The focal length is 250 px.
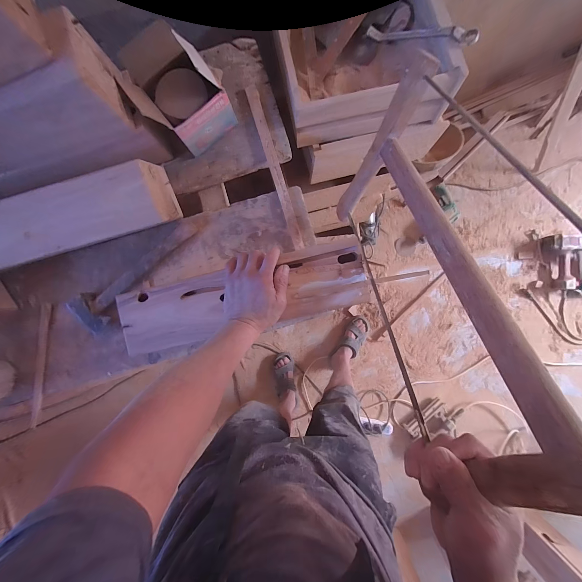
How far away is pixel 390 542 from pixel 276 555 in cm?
31.2

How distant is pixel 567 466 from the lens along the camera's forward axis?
0.556ft

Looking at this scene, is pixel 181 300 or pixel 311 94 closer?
pixel 181 300

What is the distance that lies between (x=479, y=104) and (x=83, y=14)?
4.868 ft

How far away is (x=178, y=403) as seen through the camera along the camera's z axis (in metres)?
0.26

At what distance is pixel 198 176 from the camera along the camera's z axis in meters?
0.60

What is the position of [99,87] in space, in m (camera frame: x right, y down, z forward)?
(-0.297, -0.316, 0.394)

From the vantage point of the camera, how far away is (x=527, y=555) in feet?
3.01

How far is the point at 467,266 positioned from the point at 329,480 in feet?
1.30

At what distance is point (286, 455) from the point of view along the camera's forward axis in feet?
1.48

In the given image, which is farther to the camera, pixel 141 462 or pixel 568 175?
pixel 568 175

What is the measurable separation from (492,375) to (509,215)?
779 millimetres

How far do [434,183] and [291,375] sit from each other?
3.729ft

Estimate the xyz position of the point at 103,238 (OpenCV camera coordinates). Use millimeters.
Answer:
(-420, -118, 570)

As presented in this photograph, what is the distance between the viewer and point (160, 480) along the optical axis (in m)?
0.22

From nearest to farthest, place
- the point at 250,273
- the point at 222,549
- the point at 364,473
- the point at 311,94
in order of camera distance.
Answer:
the point at 222,549 < the point at 250,273 < the point at 364,473 < the point at 311,94

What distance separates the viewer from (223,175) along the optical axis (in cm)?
60.5

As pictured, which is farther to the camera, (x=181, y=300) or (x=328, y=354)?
(x=328, y=354)

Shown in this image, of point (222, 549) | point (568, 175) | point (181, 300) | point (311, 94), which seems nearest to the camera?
point (222, 549)

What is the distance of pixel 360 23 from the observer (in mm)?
592

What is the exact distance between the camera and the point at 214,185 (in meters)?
0.62

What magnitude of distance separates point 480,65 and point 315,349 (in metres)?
1.37

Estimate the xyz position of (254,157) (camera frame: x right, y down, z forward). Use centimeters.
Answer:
(-8.5, -30.8, 58.8)
